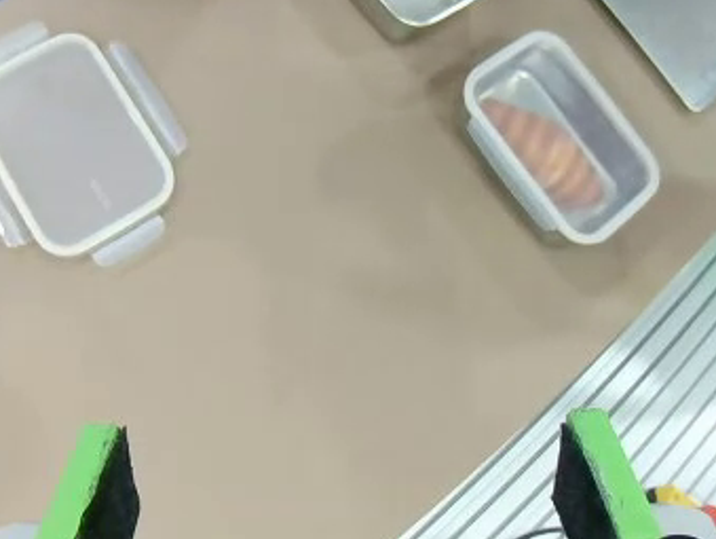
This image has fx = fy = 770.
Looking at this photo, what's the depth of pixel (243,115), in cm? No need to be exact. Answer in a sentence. From the lens, pixel (243,115) is about 66 cm away.
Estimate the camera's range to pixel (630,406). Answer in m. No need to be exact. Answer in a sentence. Looking through the camera, pixel (630,406) is about 0.85 m away.
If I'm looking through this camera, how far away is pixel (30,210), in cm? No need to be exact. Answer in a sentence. Pixel (30,210) is at a depth of 60 cm.
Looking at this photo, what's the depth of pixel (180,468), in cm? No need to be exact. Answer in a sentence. Seen from the camera, pixel (180,468) lies at a depth of 59 cm.
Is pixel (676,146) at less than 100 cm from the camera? yes
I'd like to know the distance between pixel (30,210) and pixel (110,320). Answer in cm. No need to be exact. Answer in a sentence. Taking depth into account, pixel (30,210) and pixel (110,320) are 11 cm apart.
